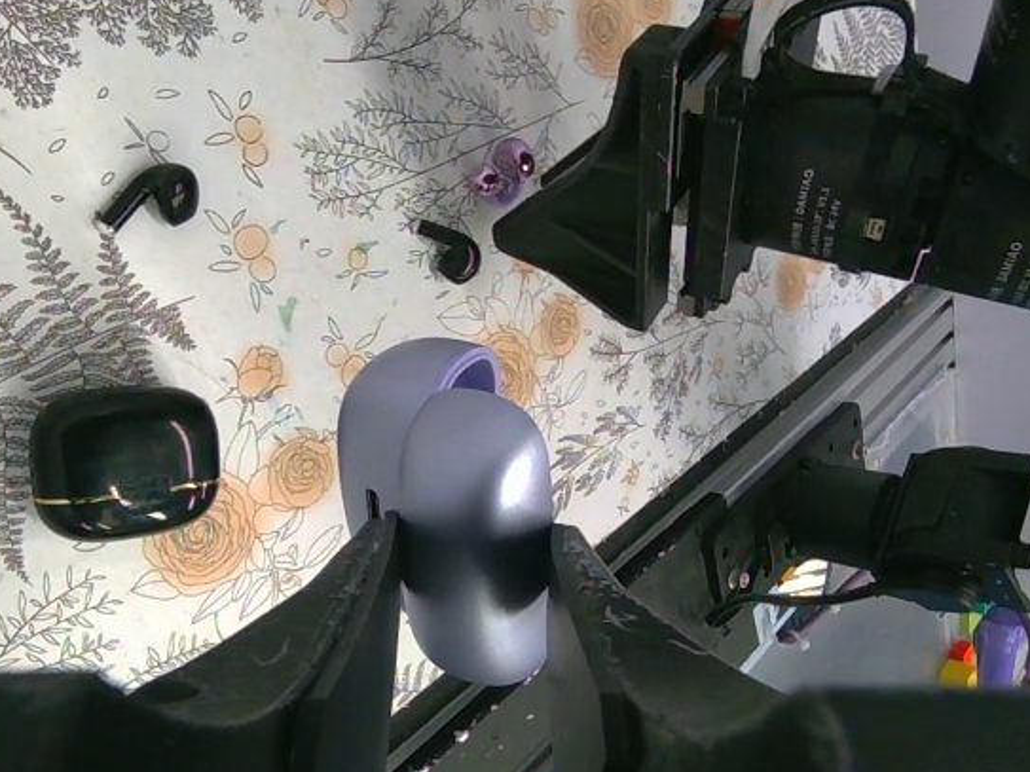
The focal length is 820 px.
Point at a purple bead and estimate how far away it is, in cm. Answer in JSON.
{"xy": [515, 154], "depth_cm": 35.0}
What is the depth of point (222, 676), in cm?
7.8
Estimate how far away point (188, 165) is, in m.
0.26
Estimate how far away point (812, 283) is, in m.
0.54
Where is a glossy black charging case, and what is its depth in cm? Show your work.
Pixel: (124, 439)
Edges: (31, 468), (216, 458)
Size in pixels = √((216 - 31)² + (468 - 458)²) = 185 px
Real size ≈ 5.0 cm
Depth = focal length · real size / size in pixels = 820 · 5.0 / 185 = 22.2 cm
